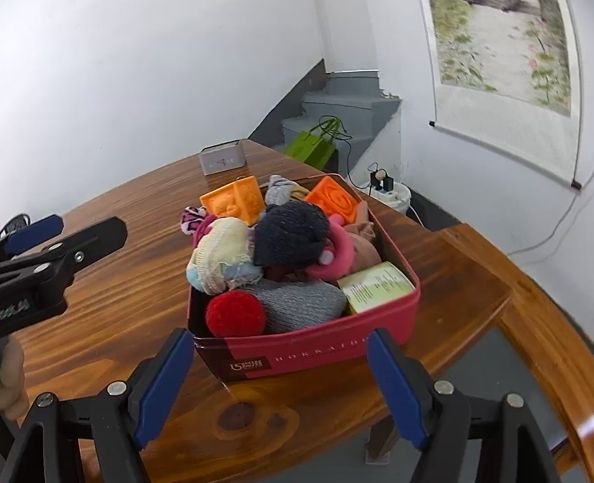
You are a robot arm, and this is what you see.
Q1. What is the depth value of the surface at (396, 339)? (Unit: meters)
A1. Close to 0.196 m.

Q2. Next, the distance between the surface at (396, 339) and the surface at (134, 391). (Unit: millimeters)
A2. Best guess: 185 mm.

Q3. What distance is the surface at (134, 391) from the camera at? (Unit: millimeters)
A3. About 66 mm.

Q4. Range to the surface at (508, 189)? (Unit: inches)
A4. That's 33.8 in.

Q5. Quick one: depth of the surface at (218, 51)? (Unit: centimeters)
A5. Around 162.2 cm.

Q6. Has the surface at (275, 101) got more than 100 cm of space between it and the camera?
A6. yes

